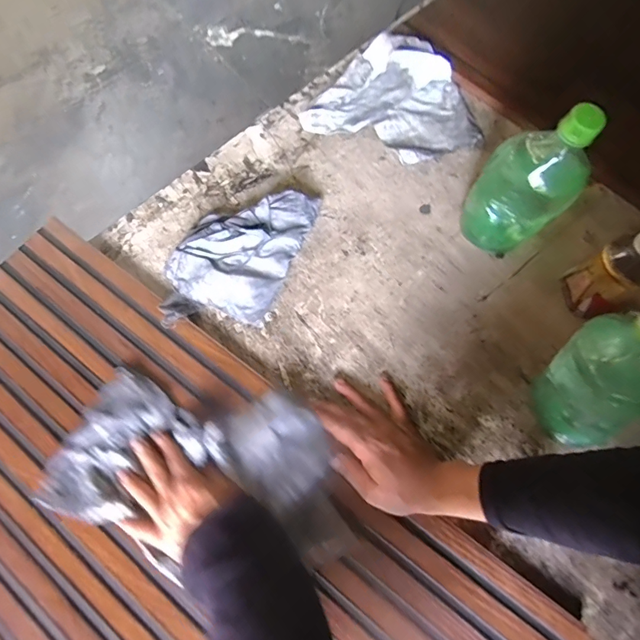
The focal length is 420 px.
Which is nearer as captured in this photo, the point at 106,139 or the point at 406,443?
the point at 406,443

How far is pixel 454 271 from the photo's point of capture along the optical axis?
531 mm

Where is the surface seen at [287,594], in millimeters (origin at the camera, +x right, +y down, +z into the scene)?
(-28, 236, 359)

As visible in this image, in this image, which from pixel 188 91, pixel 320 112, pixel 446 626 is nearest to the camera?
pixel 446 626

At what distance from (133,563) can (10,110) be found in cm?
222.7

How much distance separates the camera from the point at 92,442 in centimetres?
45.4

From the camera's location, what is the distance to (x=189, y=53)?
73.41 inches

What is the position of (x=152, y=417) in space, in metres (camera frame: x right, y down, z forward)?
(-0.185, 0.108, 0.462)

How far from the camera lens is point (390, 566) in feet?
1.335

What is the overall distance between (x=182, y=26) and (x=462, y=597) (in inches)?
95.01

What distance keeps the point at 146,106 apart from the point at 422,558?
203.2 cm

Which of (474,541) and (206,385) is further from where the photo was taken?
(206,385)

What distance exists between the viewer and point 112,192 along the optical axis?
1650mm

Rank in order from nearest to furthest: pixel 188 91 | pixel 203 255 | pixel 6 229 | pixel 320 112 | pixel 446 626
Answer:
pixel 446 626 → pixel 203 255 → pixel 320 112 → pixel 6 229 → pixel 188 91

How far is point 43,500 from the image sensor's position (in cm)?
43.8

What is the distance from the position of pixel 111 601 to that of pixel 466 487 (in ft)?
1.196

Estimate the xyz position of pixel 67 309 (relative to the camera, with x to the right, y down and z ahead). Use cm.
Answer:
(-31.4, -1.3, 52.0)

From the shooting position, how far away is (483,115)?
0.616m

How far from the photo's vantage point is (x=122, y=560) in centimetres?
42.2

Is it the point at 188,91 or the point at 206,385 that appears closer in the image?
the point at 206,385

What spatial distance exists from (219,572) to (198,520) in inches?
2.03

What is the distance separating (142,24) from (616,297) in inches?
93.78

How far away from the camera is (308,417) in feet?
1.440
